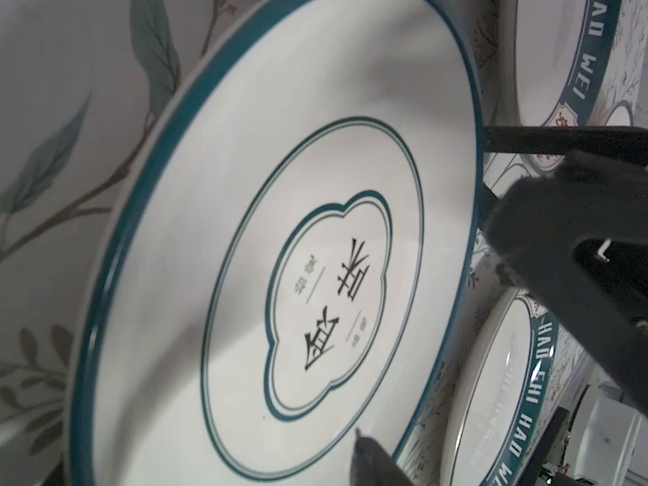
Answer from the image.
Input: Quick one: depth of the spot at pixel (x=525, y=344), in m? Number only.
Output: 0.363
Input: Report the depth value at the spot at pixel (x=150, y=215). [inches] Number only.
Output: 2.6
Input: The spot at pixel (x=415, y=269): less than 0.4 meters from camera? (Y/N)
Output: Y
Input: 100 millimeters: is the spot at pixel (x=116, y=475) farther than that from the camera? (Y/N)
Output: N
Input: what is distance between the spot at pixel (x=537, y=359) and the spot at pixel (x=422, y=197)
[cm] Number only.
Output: 26.1
